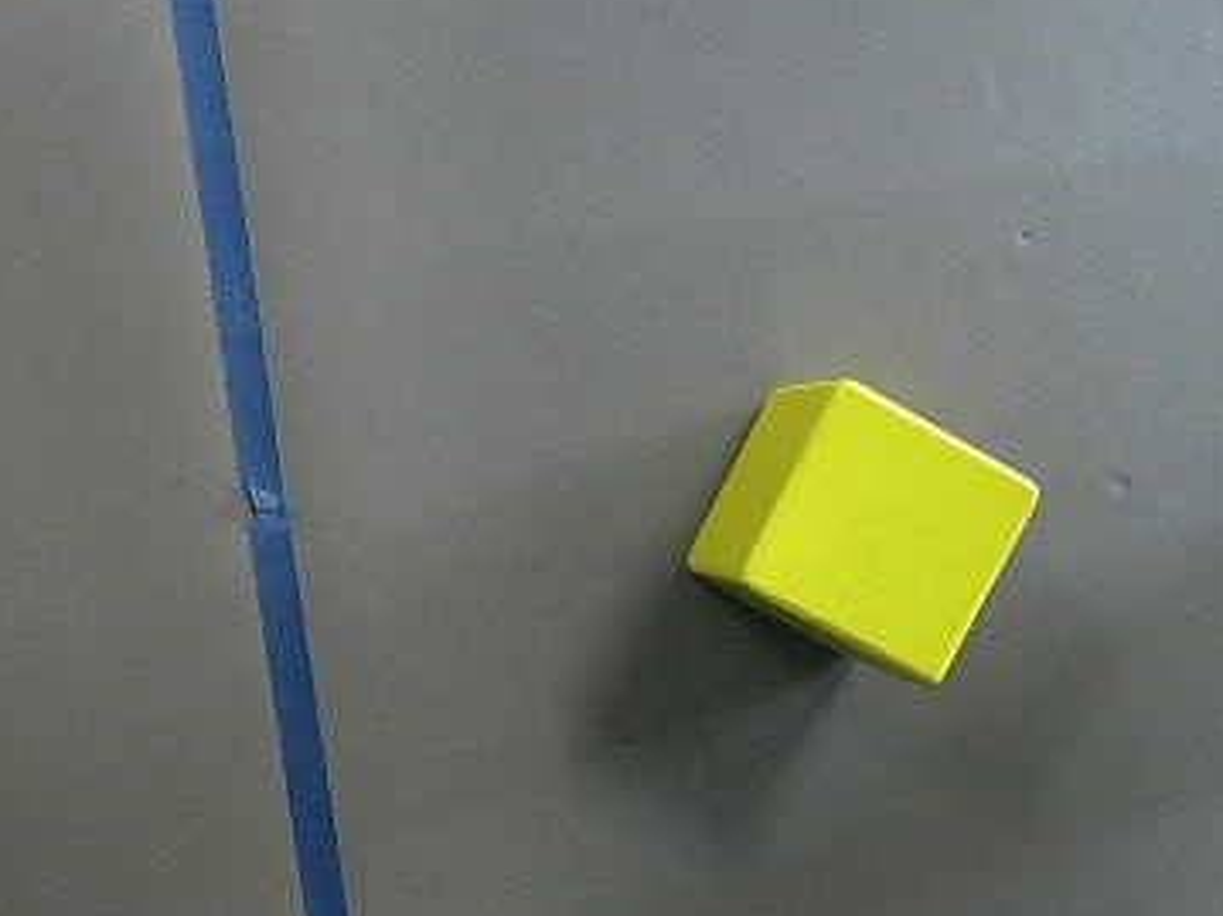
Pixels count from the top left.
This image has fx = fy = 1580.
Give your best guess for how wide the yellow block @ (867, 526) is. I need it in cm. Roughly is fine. 6
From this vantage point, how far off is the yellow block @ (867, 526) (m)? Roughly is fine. 0.33
